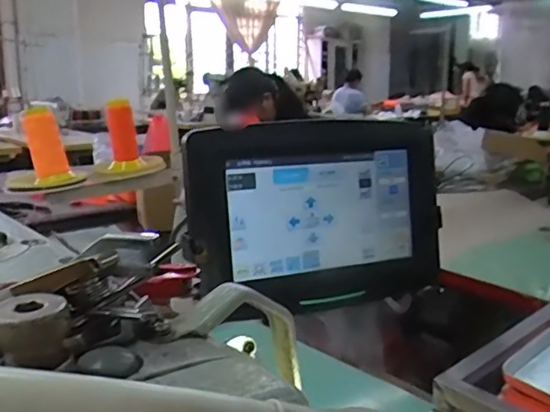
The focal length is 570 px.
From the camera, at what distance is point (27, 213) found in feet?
4.906

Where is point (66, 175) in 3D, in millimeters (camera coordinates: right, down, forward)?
(-312, -45, 855)

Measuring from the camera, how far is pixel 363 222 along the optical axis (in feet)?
1.433

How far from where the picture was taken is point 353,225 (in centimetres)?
43.4

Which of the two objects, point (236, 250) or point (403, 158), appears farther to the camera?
point (403, 158)

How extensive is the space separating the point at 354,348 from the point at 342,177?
3.313 feet

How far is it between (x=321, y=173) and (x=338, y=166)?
14 mm

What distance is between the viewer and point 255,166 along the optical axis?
40.3cm

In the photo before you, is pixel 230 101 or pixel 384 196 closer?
pixel 384 196

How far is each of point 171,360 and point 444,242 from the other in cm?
220.3

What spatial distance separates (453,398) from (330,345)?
639mm

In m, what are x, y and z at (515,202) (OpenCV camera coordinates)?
(0.746, -0.010, 1.778)

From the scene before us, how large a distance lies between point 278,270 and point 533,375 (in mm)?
536

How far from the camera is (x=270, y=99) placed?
203.5 centimetres

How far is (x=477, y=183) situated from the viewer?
1900 millimetres

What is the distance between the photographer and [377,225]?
439 millimetres

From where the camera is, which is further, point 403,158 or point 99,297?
point 403,158

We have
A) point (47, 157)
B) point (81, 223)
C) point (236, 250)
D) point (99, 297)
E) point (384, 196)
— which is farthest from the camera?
point (81, 223)

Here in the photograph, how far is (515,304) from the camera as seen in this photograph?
1.156m

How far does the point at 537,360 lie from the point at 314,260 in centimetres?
51.0

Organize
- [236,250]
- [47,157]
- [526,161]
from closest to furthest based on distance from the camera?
[236,250], [47,157], [526,161]

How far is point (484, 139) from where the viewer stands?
7.250 feet

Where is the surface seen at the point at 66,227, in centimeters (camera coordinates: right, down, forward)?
(-55.3, 5.7, 152.2)
